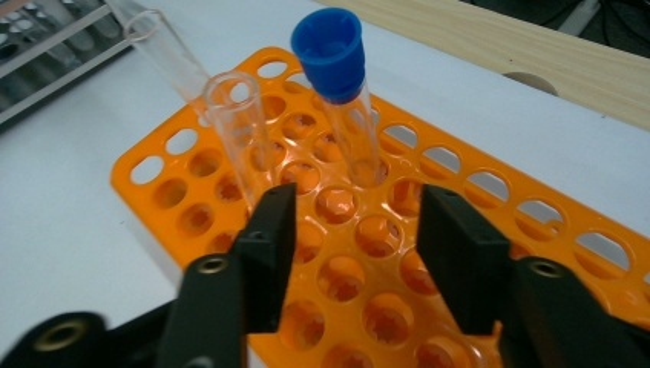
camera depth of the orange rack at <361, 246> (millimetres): 134
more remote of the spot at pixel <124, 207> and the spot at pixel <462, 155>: spot at pixel <124, 207>
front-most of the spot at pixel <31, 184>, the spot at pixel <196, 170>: spot at pixel <196, 170>
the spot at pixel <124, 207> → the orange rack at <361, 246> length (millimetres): 168
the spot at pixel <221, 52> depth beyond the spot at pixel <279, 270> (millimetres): 213
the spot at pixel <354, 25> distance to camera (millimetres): 74
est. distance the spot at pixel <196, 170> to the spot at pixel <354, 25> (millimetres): 120
